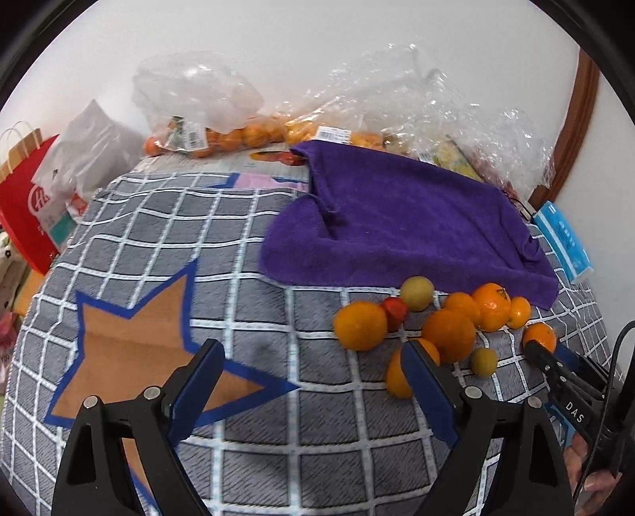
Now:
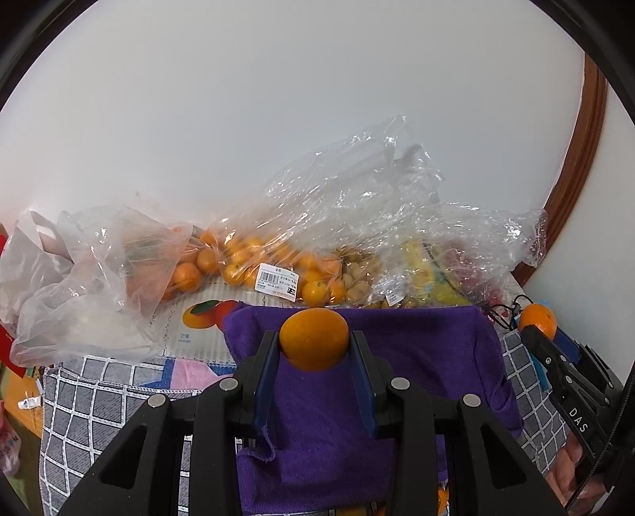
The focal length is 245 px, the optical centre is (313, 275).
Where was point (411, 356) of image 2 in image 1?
[446, 202]
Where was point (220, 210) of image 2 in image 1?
[284, 99]
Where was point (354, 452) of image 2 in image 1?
[409, 244]
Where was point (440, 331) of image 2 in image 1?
[468, 196]
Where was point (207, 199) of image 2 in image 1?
[275, 90]
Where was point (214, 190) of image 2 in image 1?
[282, 83]
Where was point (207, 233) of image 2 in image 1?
[270, 115]
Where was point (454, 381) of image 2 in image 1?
[487, 230]
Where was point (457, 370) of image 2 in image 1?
[488, 226]
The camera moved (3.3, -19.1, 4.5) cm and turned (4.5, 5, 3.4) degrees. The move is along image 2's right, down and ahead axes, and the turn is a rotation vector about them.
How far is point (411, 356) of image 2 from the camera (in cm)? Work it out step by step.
In image 1: (446, 202)
Lens distortion: too large to triangulate
Depth by eye ≈ 27.9 cm
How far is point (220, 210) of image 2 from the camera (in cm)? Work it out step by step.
In image 1: (284, 99)
Lens distortion: too large to triangulate
Depth by eye ≈ 33.3 cm
